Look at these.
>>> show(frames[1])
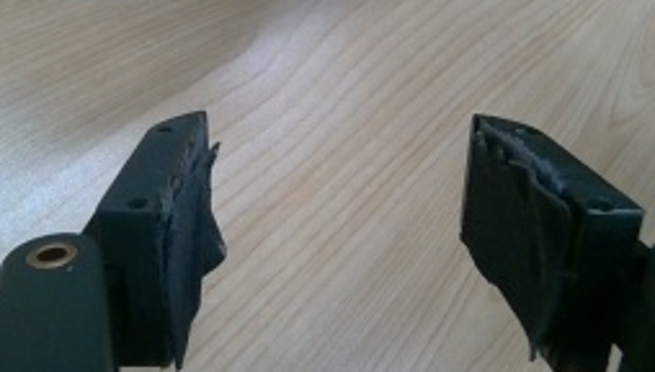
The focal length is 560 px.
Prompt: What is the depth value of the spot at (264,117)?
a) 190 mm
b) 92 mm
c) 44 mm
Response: a

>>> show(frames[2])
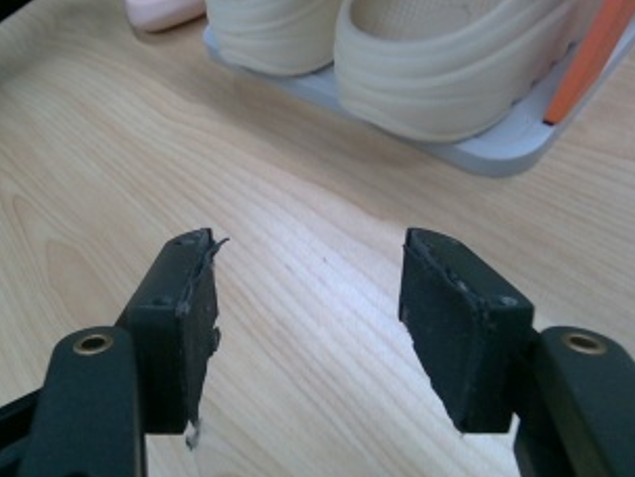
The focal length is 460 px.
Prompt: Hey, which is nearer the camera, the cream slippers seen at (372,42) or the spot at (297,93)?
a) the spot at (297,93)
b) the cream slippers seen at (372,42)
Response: b

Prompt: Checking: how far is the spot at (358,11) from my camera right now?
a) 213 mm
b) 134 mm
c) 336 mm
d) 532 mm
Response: a

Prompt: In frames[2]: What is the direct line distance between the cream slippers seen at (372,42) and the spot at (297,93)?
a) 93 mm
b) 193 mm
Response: a

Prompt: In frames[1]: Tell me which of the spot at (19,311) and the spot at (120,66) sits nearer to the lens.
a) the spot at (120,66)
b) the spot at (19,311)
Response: b

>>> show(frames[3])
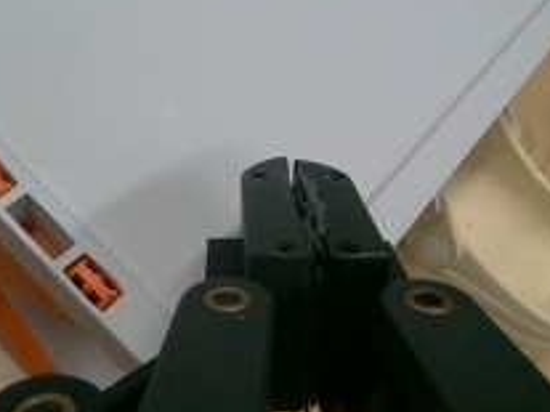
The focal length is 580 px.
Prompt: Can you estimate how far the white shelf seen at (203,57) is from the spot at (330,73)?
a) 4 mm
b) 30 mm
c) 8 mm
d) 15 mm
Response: b

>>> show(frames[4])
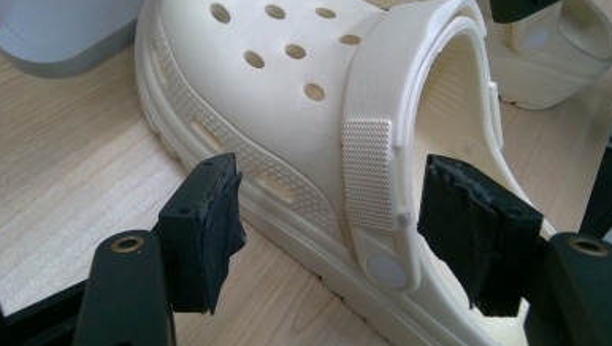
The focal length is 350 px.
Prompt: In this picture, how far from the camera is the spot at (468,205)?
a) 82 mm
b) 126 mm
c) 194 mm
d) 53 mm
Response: a

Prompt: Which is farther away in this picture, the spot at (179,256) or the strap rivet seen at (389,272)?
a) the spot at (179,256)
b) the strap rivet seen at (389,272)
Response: b

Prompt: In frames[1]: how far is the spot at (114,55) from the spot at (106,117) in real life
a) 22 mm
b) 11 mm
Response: a

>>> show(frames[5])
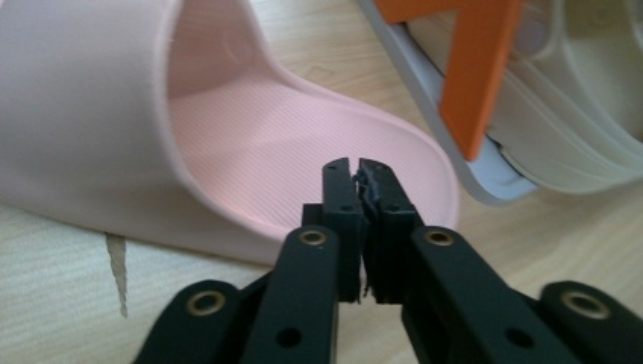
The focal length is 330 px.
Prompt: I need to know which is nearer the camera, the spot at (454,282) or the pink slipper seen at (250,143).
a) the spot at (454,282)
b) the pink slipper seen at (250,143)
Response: a

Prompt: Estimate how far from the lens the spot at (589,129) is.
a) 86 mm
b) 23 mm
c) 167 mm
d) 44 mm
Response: c

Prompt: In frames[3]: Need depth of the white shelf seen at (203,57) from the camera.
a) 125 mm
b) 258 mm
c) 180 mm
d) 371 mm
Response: a

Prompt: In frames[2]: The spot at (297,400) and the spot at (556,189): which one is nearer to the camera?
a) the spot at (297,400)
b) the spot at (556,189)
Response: a

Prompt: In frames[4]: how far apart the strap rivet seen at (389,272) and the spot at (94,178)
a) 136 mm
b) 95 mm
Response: a

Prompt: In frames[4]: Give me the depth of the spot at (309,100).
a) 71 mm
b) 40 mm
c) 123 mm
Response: c

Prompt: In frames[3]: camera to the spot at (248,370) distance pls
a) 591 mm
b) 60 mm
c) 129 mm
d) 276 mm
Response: b

